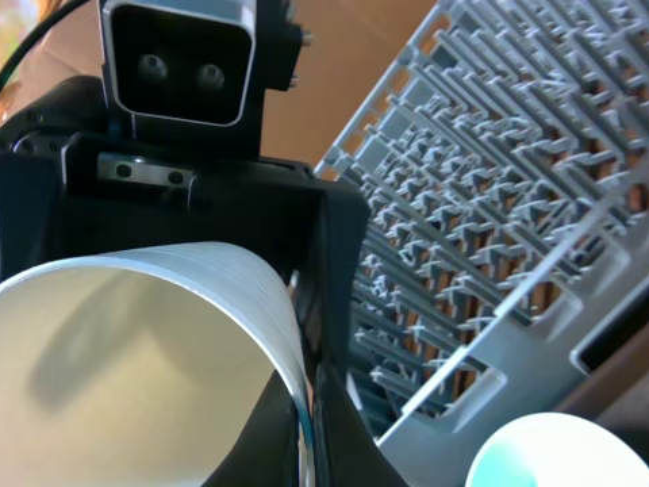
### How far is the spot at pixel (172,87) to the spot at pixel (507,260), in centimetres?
Just about 37.2 centimetres.

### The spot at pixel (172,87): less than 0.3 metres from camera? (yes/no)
yes

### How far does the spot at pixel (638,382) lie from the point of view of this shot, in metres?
I'd say 0.298 metres.

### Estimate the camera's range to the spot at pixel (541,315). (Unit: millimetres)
Roughly 295 millimetres from the viewpoint.

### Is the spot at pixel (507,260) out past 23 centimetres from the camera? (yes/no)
yes

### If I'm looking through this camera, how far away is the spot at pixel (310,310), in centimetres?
Its depth is about 15.5 centimetres.

